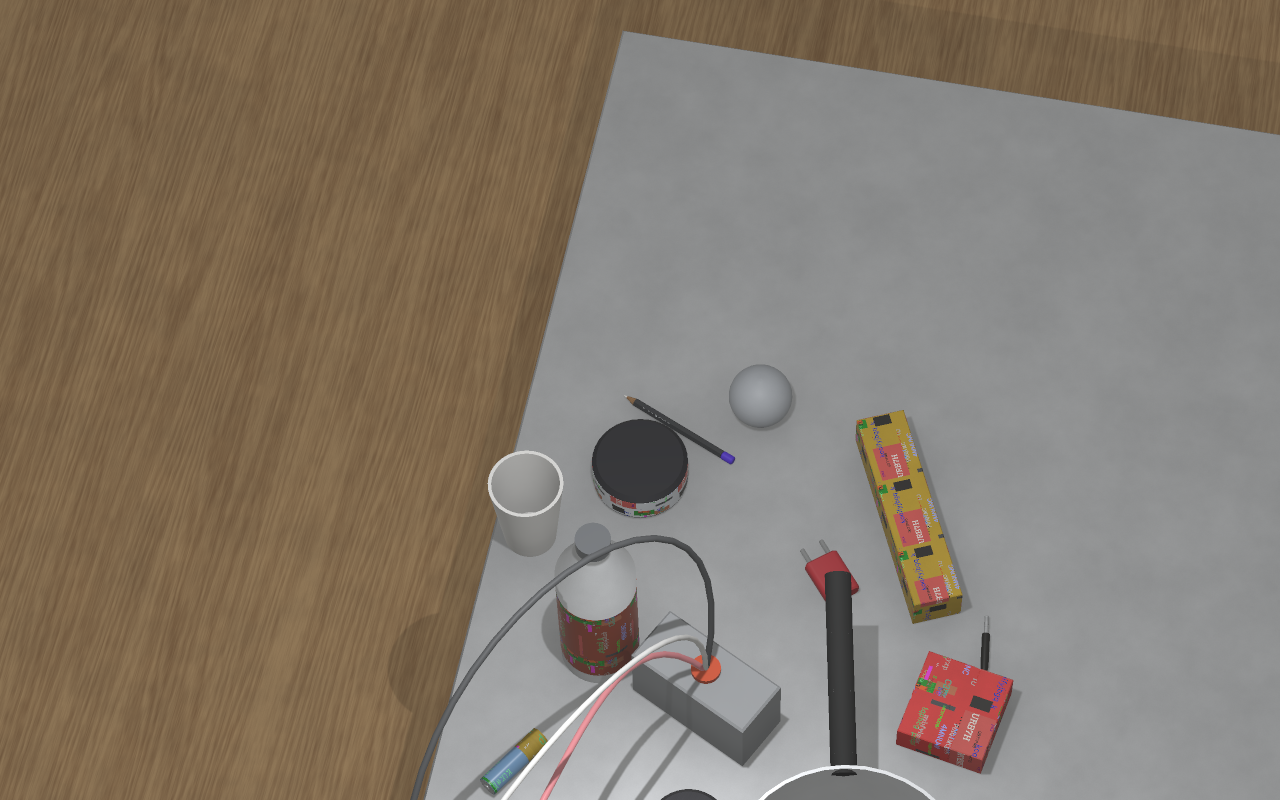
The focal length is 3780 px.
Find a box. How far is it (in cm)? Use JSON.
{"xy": [954, 712], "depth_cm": 320.8}
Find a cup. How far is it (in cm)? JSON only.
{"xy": [527, 500], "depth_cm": 332.8}
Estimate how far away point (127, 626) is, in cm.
412.8
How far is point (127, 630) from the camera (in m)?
4.125
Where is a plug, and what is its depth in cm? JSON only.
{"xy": [985, 645], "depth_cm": 326.3}
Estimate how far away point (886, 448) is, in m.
3.329
